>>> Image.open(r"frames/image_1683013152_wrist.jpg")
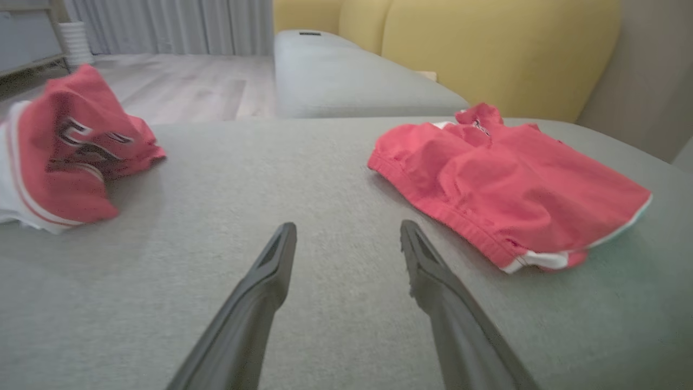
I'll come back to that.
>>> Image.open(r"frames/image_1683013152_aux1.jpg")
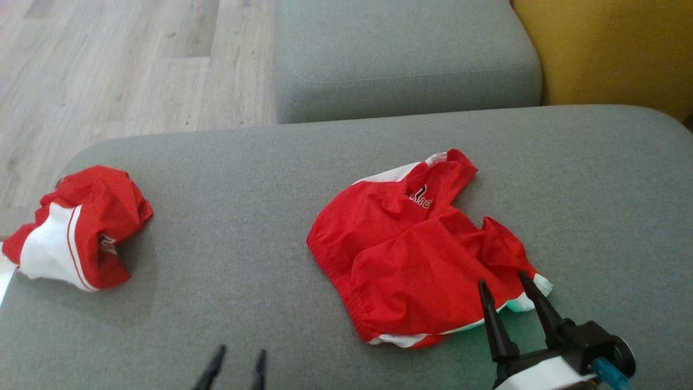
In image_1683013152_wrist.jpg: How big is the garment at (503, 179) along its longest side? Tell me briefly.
Looks like 24.6 cm.

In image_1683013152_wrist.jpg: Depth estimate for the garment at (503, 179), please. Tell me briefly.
Maybe 24.2 cm.

